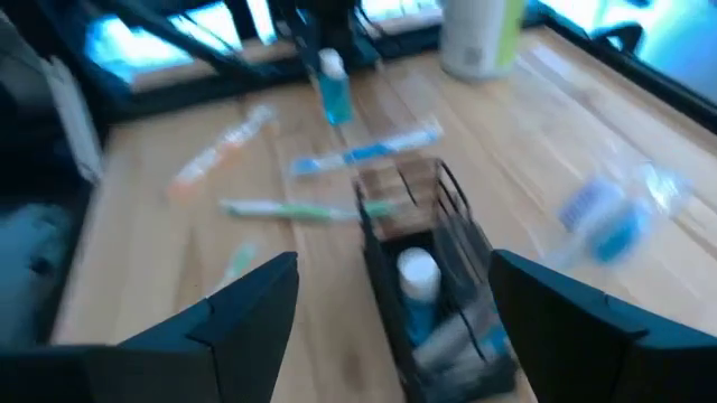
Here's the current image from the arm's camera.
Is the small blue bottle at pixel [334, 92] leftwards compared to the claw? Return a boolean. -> true
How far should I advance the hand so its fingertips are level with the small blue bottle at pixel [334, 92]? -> 0.386m
